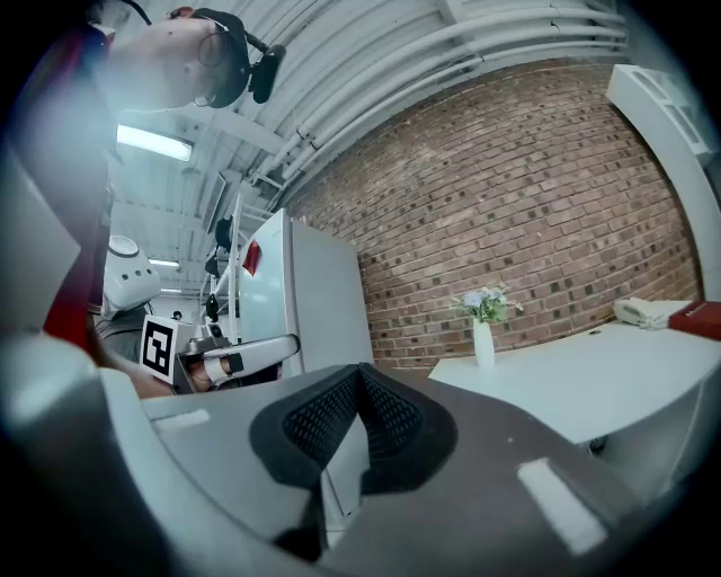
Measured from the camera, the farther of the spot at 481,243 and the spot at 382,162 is the spot at 382,162.
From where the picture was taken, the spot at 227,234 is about 0.911 m away.
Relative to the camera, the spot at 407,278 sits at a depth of 0.948 m.
